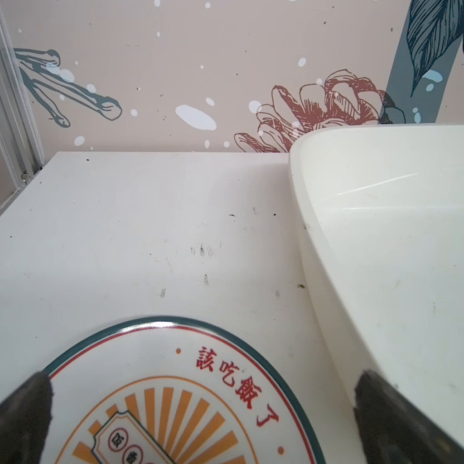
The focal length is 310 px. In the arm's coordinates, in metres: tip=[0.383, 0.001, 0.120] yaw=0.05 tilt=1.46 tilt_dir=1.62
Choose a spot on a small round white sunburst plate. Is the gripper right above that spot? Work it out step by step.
Small round white sunburst plate: pixel (177, 411)
Going straight down, the gripper lands: below the picture
Offset right in the picture ≈ -0.013 m
Offset up in the picture ≈ 0.045 m
Picture right, in the arm's axes = (cos(yaw), sin(yaw)) = (cos(0.05), sin(0.05)) = (0.999, 0.050)
Picture up, in the arm's axes = (-sin(yaw), cos(yaw)) = (-0.050, 0.999)
Move = offset right × picture right + offset up × picture up = -0.013 × (0.999, 0.050) + 0.045 × (-0.050, 0.999) = (-0.015, 0.044) m
Target = tip + move = (0.383, 0.001) + (-0.015, 0.044) = (0.368, 0.045) m
Length of the move = √((-0.015)² + 0.044²) = 0.046 m
Lined up (within 0.02 m)? 0.046 ≥ 0.02, so no
